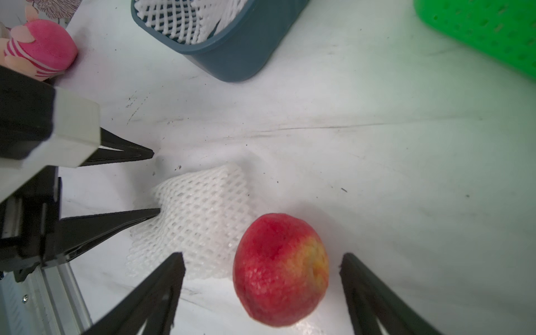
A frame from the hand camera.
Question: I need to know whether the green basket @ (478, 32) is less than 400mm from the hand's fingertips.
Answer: yep

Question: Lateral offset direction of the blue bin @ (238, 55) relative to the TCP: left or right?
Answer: left

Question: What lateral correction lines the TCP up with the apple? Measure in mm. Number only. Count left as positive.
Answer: -8

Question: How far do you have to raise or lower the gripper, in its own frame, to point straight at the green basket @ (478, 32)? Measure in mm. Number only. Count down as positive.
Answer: -102

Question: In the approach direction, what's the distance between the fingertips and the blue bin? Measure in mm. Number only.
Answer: 119

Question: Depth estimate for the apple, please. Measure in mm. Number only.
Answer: 96

